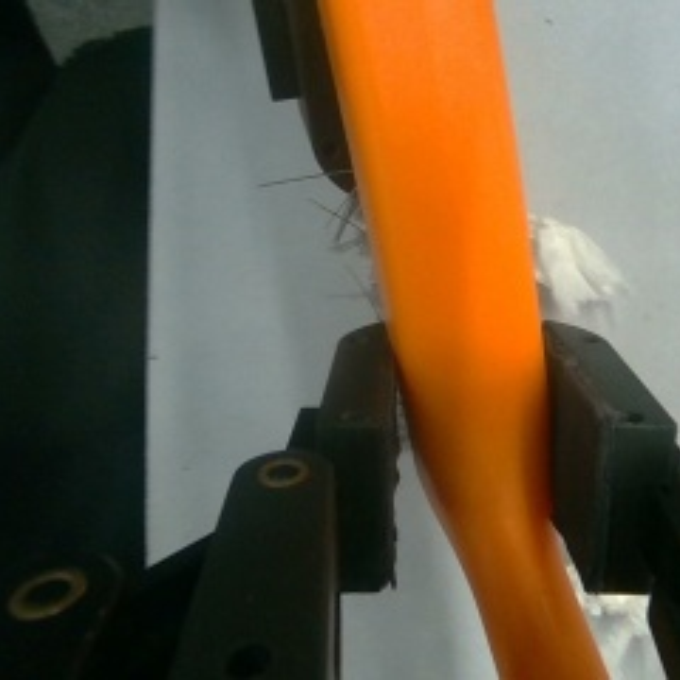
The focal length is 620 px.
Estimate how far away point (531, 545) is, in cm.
9.0
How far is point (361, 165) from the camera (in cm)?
8.0
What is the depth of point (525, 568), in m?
0.090
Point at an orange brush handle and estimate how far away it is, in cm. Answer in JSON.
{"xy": [415, 49], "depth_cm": 7.3}
